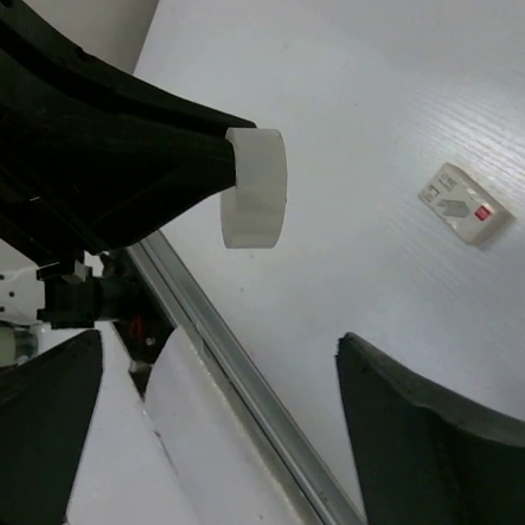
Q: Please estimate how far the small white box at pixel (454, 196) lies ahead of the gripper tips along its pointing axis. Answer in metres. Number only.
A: 0.172
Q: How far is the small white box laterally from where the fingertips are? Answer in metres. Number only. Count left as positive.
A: -0.156
